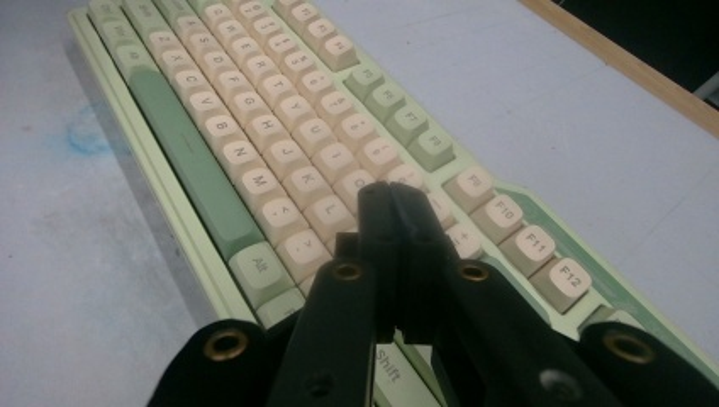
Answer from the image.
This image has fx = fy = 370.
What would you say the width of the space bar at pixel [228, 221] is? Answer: roughly 17 millimeters
